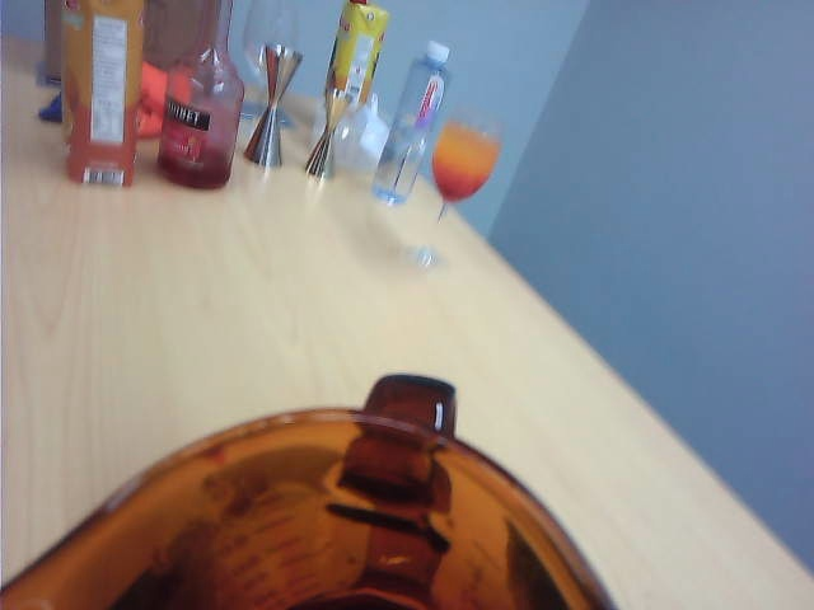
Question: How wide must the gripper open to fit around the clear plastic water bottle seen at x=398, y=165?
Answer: Approximately 2.2 inches

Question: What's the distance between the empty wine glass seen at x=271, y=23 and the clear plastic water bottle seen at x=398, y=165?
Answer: Approximately 10.9 inches

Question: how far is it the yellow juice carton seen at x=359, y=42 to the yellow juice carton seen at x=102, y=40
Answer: Approximately 20.2 inches

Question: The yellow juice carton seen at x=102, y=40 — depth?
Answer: Approximately 22.8 inches

